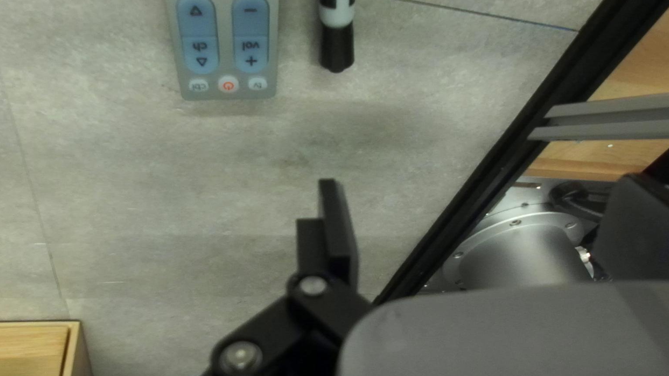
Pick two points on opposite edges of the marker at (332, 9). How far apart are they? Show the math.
True span ~ 1.5 cm
Edge pixels: (319, 10), (353, 9)
Span in pixels = sqrt((353 - 319)**2 + (10 - 9)**2) = 34 px
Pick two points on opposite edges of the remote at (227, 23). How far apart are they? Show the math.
True span ~ 4.6 cm
Edge pixels: (169, 23), (277, 23)
Span in pixels = 277 - 169 = 108 px
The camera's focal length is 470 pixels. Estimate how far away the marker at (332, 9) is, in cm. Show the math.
Depth = focal length * true span / span in pixels = 470 * 1.5 / 34 = 20.7 cm
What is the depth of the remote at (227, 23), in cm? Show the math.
Depth = focal length * true span / span in pixels = 470 * 4.6 / 108 = 20.0 cm
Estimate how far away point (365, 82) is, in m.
0.264
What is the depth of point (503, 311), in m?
0.078
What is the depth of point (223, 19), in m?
0.199
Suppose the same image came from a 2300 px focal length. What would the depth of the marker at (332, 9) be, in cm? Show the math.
Depth = focal length * true span / span in pixels = 2300 * 1.5 / 34 = 101.5 cm
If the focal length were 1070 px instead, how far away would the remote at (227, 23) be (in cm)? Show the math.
Depth = focal length * true span / span in pixels = 1070 * 4.6 / 108 = 45.6 cm
